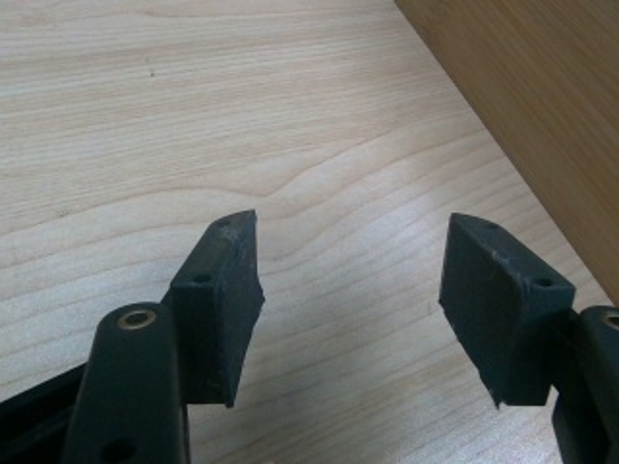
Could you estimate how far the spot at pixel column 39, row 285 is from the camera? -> 0.124 m.
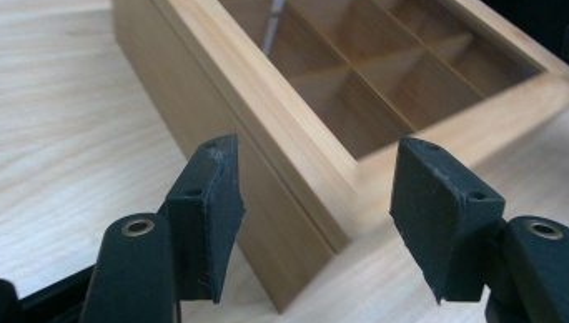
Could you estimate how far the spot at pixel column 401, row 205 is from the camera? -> 0.098 m.
